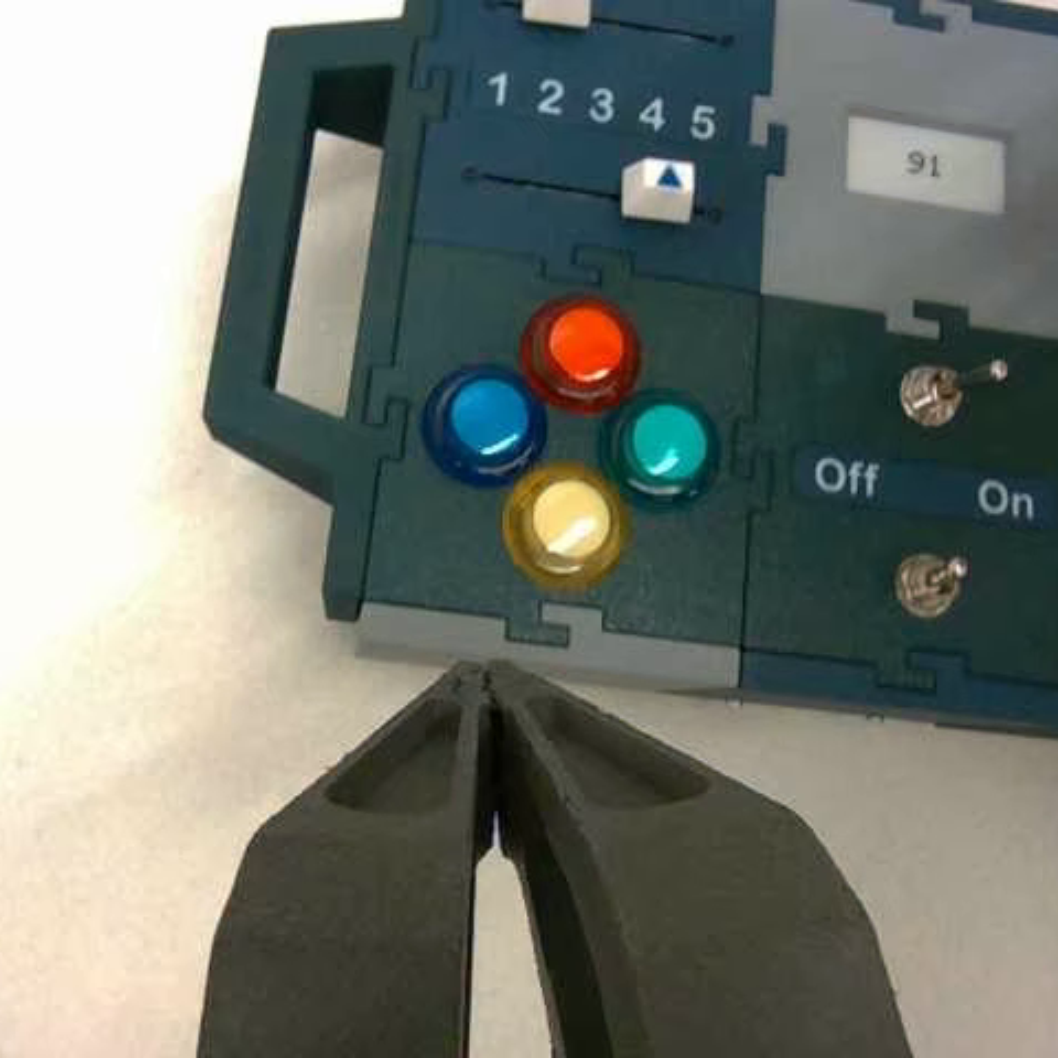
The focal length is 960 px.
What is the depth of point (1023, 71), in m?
0.287
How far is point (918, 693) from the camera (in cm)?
25.1
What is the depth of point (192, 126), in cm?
35.2
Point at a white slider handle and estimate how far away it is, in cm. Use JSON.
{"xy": [660, 186], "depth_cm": 25.3}
